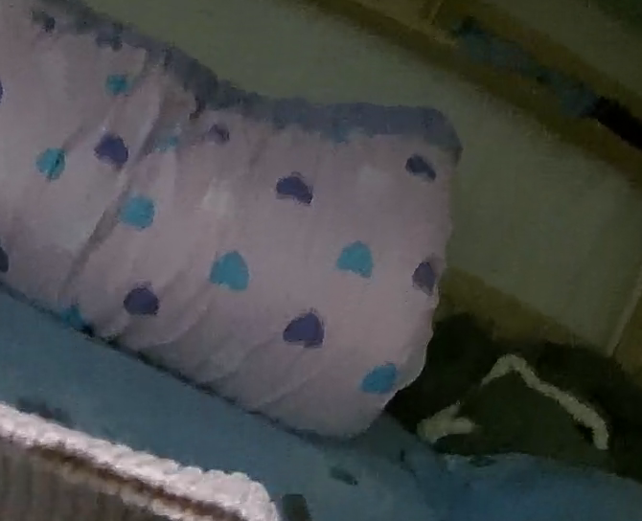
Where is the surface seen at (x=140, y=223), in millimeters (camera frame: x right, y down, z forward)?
(-196, -42, 761)

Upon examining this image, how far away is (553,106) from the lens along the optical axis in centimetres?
123.6

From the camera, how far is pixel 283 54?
134.3 cm

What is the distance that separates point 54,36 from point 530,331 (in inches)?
39.73

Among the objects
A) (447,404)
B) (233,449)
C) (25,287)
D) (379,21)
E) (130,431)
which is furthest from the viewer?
(379,21)

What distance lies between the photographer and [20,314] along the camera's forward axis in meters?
0.750

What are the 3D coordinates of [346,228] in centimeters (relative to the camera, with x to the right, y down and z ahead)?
(2.8, -3.6, 79.8)

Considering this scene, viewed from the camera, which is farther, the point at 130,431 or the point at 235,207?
the point at 235,207

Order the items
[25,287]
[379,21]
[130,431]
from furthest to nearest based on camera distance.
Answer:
1. [379,21]
2. [25,287]
3. [130,431]

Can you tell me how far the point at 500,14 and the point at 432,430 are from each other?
78.5 centimetres

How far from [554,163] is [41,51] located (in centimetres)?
98.0

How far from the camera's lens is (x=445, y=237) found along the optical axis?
853mm

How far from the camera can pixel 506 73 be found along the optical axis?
3.963ft

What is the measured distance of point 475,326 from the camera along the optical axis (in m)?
1.274

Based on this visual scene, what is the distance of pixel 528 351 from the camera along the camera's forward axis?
122.5cm

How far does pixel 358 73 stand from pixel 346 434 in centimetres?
76.3

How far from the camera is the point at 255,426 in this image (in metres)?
0.799

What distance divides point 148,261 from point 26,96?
0.828 ft

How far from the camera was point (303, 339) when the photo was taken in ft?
2.531

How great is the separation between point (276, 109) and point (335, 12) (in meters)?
0.427

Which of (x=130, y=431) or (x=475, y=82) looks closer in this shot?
(x=130, y=431)

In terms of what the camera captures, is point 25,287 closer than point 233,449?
No

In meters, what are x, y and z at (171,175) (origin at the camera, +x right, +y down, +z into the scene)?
(-0.166, -0.097, 0.782)
